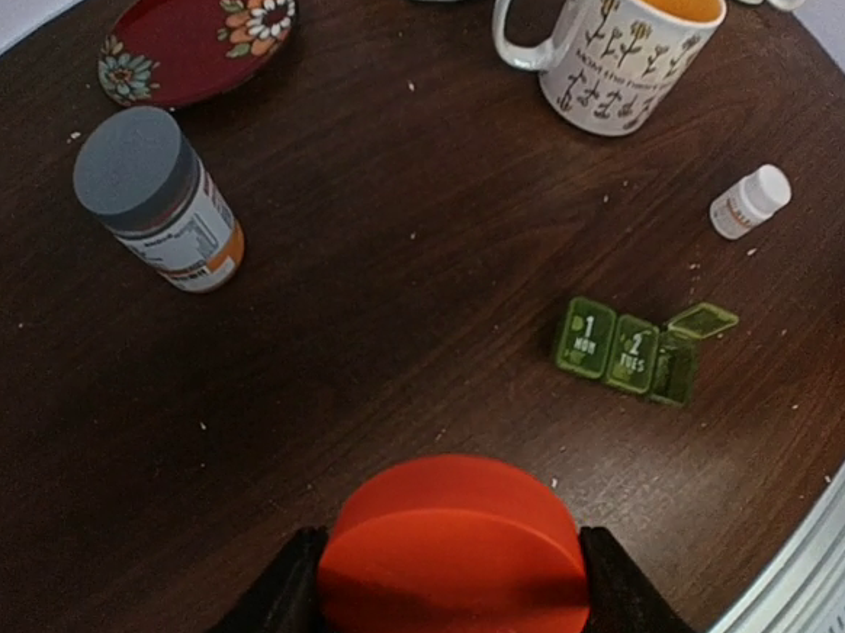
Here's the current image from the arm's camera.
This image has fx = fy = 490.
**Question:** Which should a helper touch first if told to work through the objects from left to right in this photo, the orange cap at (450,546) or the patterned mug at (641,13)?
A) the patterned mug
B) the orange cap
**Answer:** B) the orange cap

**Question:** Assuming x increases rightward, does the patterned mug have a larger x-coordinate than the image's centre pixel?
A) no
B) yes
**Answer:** B) yes

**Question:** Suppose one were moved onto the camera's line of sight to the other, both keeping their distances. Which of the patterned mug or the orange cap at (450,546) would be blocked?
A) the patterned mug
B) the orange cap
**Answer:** A) the patterned mug

